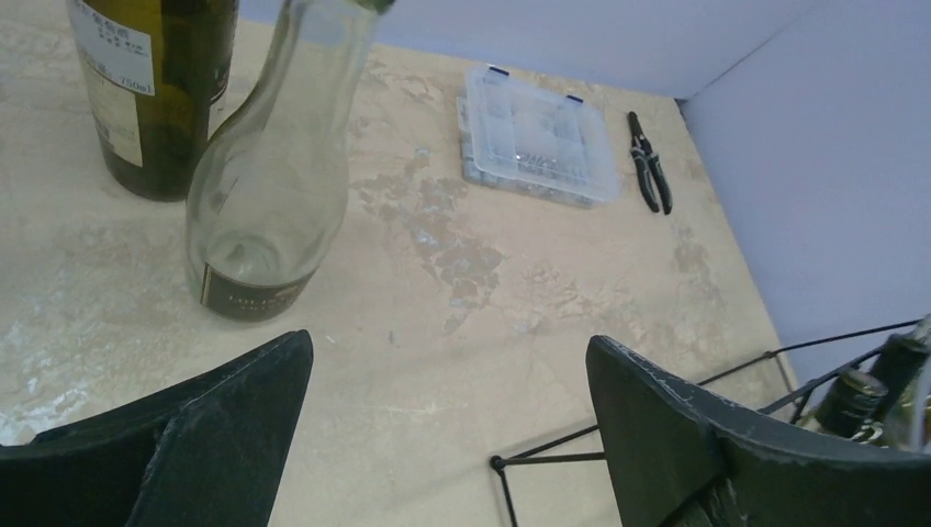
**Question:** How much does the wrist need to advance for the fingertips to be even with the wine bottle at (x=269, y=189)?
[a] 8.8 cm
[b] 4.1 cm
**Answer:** a

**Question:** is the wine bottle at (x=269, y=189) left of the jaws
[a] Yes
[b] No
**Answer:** a

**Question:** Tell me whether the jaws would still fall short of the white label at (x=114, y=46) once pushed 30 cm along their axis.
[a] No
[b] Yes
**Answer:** a

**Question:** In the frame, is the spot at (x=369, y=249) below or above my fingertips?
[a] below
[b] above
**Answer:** b

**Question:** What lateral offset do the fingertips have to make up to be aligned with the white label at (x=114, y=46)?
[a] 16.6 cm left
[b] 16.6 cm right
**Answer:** a

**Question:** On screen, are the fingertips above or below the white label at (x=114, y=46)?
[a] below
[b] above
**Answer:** a

